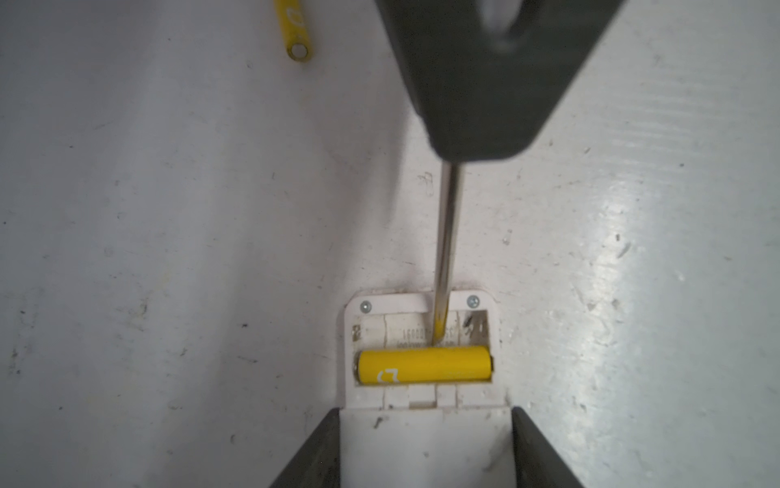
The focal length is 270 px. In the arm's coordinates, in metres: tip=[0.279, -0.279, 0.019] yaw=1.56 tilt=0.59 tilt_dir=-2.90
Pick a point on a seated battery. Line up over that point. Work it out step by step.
Seated battery: pixel (424, 366)
Going straight down, the gripper lands at: (417, 425)
Offset right in the image ≈ 0.004 m
Offset up in the image ≈ 0.020 m
Image right, in the arm's axes = (cos(yaw), sin(yaw)) = (cos(1.56), sin(1.56)) = (0.011, 1.000)
Image up, in the arm's axes = (-sin(yaw), cos(yaw)) = (-1.000, 0.011)
Move = offset right * image right + offset up * image up = 0.004 * (0.011, 1.000) + 0.020 * (-1.000, 0.011) = (-0.020, 0.004) m
New position = tip + move = (0.279, -0.279) + (-0.020, 0.004) = (0.259, -0.275) m
Length of the move = sqrt((-0.020)^2 + 0.004^2) = 0.02040 m
Lined up to begin with (within 0.02 m)? 0.02040 >= 0.02, so no
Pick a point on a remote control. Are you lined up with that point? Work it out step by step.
Remote control: pixel (422, 443)
Going straight down, the gripper lands at: (417, 425)
Offset right in the image ≈ 0.003 m
Offset up in the image ≈ -0.001 m
Image right, in the arm's axes = (cos(yaw), sin(yaw)) = (cos(1.56), sin(1.56)) = (0.011, 1.000)
Image up, in the arm's axes = (-sin(yaw), cos(yaw)) = (-1.000, 0.011)
Move = offset right * image right + offset up * image up = 0.003 * (0.011, 1.000) + (-0.001) * (-1.000, 0.011) = (0.001, 0.003) m
New position = tip + move = (0.279, -0.279) + (0.001, 0.003) = (0.280, -0.276) m
Length of the move = sqrt(0.001^2 + 0.003^2) = 0.003 m
Lined up (within 0.02 m)? 0.003 < 0.02, so yes
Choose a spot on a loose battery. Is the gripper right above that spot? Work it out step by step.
Loose battery: pixel (295, 29)
Going straight down, the gripper lands at: (417, 425)
Offset right in the image ≈ -0.046 m
Offset up in the image ≈ 0.139 m
Image right, in the arm's axes = (cos(yaw), sin(yaw)) = (cos(1.56), sin(1.56)) = (0.011, 1.000)
Image up, in the arm's axes = (-sin(yaw), cos(yaw)) = (-1.000, 0.011)
Move = offset right * image right + offset up * image up = -0.046 * (0.011, 1.000) + 0.139 * (-1.000, 0.011) = (-0.140, -0.044) m
New position = tip + move = (0.279, -0.279) + (-0.140, -0.044) = (0.139, -0.323) m
Length of the move = sqrt((-0.140)^2 + (-0.044)^2) = 0.147 m
Lined up (within 0.02 m)? 0.147 >= 0.02, so no
